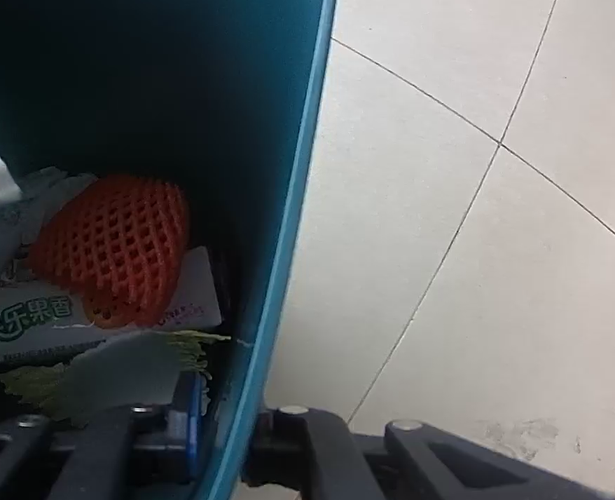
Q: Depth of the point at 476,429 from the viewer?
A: 0.349 m
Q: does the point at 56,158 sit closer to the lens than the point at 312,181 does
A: yes
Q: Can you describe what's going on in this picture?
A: A camera looks down over the edge of a blue bin standing on a pale tiled floor. Inside the bin are discarded-looking items, including a mesh net and some packaging with printed writing. Dark gripper parts reach in along the bottom of the view, on both sides of the bin's rim.
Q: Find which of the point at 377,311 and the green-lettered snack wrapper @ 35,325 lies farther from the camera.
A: the point at 377,311
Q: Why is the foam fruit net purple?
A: The foam net isn't purple; it's a reddish orange.
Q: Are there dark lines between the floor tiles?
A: Yes, thin dark lines run between the tiles.
